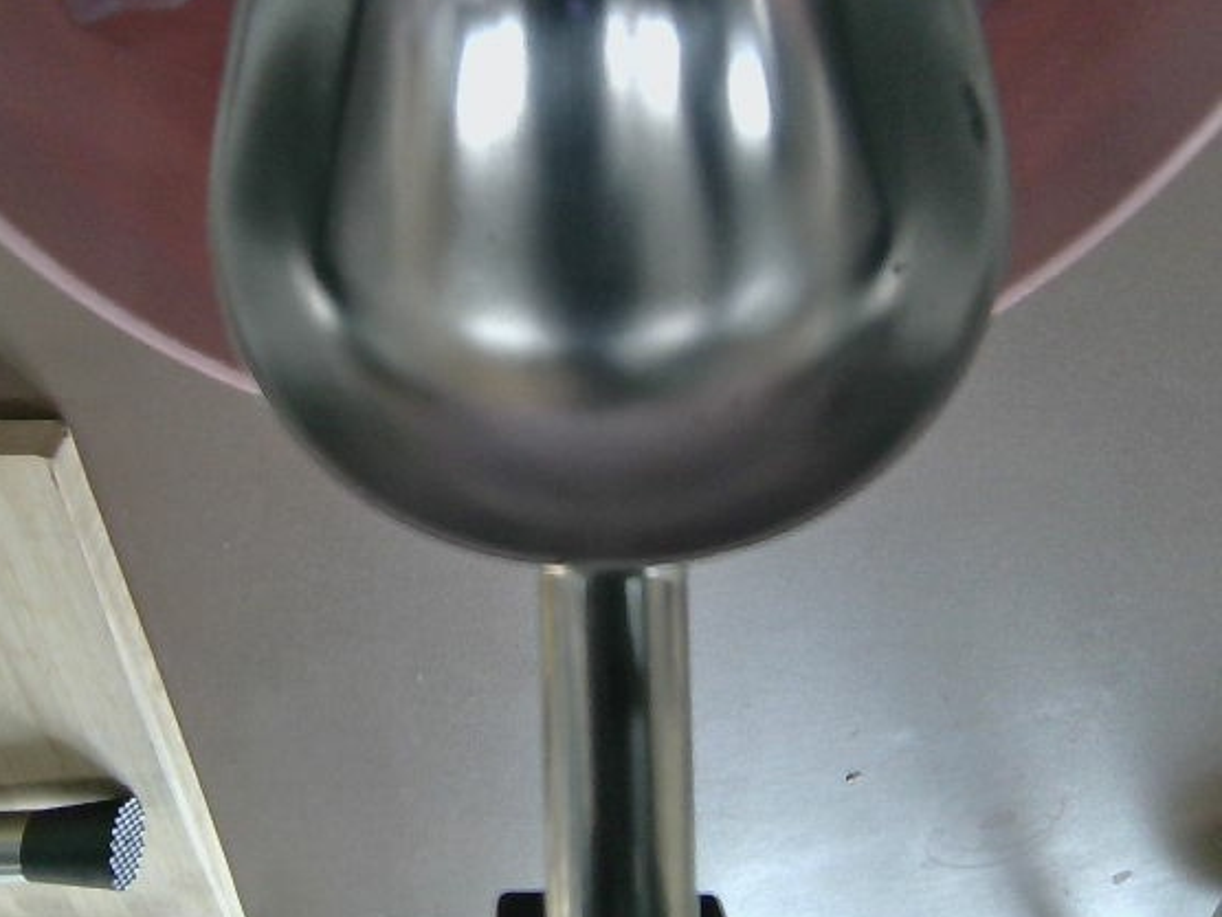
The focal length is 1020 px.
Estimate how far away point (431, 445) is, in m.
0.134
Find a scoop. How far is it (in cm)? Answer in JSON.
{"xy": [609, 253], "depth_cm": 13.4}
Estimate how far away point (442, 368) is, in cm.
13.5
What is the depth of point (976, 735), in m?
0.416
